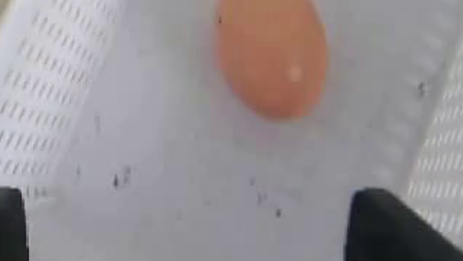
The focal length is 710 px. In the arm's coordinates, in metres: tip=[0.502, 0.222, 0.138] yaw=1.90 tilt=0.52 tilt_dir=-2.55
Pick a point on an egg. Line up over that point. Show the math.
Egg: at (272, 45)
Spot straight below the gripper: (233, 184)
Gap right in the image: about 0.015 m
Gap up in the image: about 0.054 m
Image right, in the arm's axes = (cos(yaw), sin(yaw)) = (cos(1.90), sin(1.90)) = (-0.323, 0.946)
Image up, in the arm's axes = (-sin(yaw), cos(yaw)) = (-0.946, -0.323)
Move = gap right * image right + gap up * image up = 0.015 * (-0.323, 0.946) + 0.054 * (-0.946, -0.323) = (-0.056, -0.003) m
Target = tip + move = (0.502, 0.222) + (-0.056, -0.003) = (0.446, 0.219) m
Distance to move = sqrt((-0.056)^2 + (-0.003)^2) = 0.056 m
Lined up to begin with (within 0.02 m)? 0.056 >= 0.02, so no
